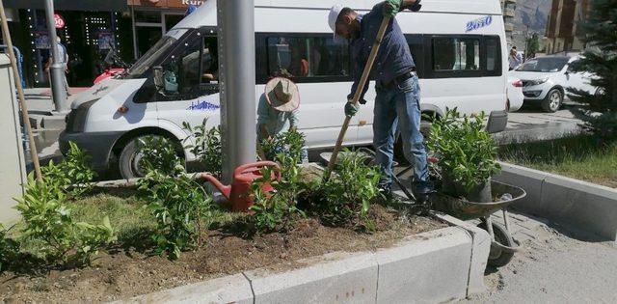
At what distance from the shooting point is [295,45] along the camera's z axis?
7.16 m

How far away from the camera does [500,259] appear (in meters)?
4.11

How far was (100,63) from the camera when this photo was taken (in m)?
18.6

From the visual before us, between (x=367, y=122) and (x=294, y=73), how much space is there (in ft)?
4.63

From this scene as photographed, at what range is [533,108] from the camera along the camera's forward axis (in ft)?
54.4

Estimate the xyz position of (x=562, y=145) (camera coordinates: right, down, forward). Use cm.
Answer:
(344, -9, 679)

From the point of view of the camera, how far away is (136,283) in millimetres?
2889

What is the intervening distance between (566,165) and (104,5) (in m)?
15.7

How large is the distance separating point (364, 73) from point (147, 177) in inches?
71.5

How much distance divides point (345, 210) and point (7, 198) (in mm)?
2655

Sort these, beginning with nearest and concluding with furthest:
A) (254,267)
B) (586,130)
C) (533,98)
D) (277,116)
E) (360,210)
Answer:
(254,267)
(360,210)
(277,116)
(586,130)
(533,98)

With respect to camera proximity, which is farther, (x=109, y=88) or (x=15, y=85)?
(x=109, y=88)

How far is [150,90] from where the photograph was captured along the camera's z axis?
20.8 ft

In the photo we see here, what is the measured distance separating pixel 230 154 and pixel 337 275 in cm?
162

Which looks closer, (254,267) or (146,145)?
(254,267)

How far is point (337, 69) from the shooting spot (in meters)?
7.46

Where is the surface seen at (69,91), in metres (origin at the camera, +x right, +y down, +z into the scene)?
(-7.73, -1.97, 16.27)

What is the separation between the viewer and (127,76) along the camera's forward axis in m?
6.48

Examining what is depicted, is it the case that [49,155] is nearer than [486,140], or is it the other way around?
[486,140]

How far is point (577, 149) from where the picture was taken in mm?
6562

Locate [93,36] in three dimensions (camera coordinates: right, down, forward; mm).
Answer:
(-7988, -4308, 18688)

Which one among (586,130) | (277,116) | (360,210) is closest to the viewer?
(360,210)

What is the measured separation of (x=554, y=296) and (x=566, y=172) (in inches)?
90.1
